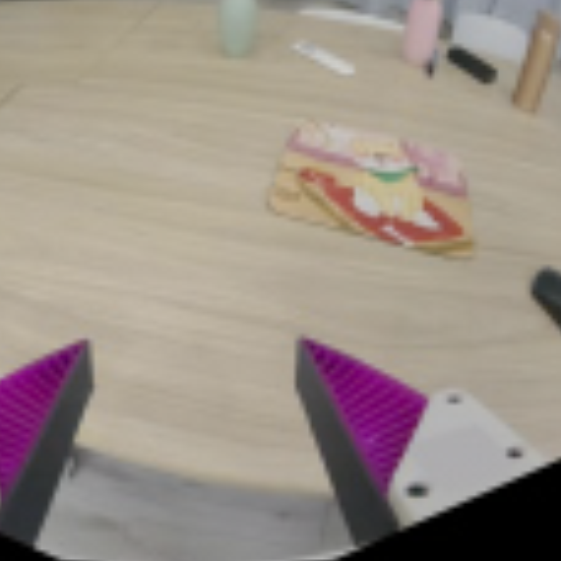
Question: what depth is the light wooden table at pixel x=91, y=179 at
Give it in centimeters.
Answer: 46.4 centimeters.

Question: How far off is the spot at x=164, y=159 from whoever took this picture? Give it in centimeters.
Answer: 50.2 centimeters.

